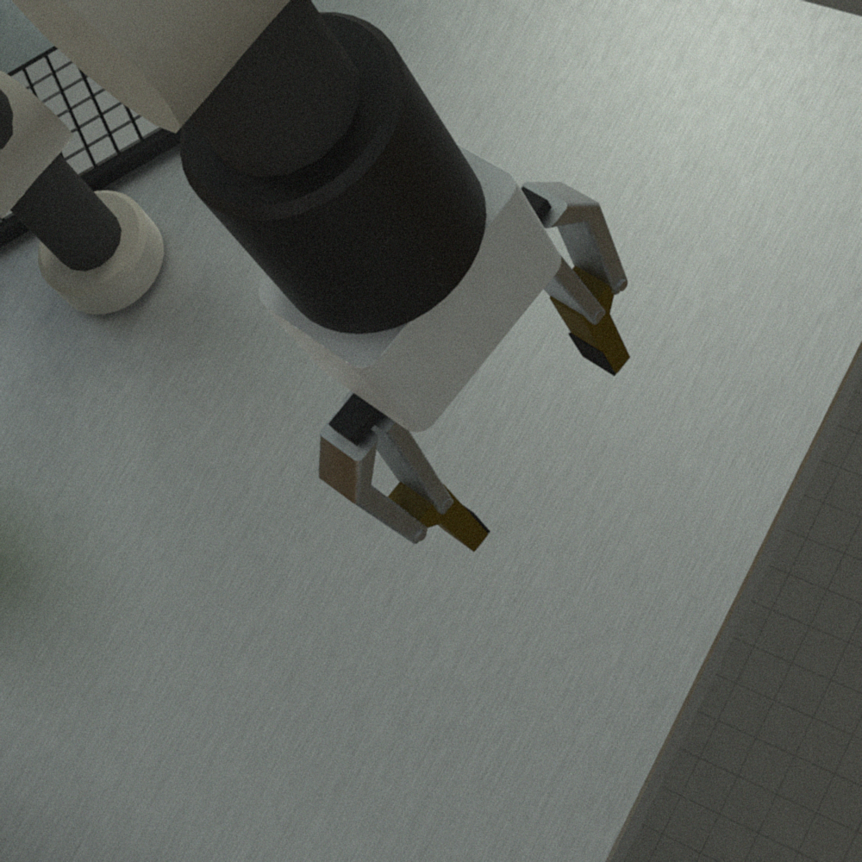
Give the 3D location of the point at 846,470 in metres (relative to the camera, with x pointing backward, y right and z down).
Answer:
(-2.041, 0.456, 0.043)

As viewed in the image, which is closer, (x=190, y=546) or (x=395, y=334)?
(x=395, y=334)

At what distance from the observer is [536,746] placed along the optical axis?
1.065m

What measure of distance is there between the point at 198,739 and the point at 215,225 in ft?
1.178

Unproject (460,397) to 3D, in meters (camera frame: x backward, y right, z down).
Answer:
(-1.167, 0.019, -0.021)

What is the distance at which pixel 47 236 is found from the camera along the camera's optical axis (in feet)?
3.955

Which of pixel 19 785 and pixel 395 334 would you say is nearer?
pixel 395 334

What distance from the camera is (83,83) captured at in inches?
52.60

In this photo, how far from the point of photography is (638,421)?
1.126m

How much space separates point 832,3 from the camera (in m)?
1.664

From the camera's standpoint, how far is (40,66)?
135.4 centimetres

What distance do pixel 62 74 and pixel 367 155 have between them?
2.876 feet

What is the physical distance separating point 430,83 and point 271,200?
29.97 inches

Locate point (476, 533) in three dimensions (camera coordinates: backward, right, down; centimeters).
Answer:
(-72.0, 1.8, 4.0)

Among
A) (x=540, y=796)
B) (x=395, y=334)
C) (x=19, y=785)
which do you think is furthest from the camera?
(x=19, y=785)

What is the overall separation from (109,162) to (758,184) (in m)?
0.455

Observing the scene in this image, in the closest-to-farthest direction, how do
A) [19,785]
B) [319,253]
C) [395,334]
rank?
[319,253] < [395,334] < [19,785]

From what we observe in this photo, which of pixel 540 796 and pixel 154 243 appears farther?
pixel 154 243

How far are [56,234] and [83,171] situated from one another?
0.116 metres

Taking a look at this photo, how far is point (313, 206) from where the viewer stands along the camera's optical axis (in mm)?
525

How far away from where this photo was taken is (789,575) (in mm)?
2013

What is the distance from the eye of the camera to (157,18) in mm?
454

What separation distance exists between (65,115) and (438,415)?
2.572 ft
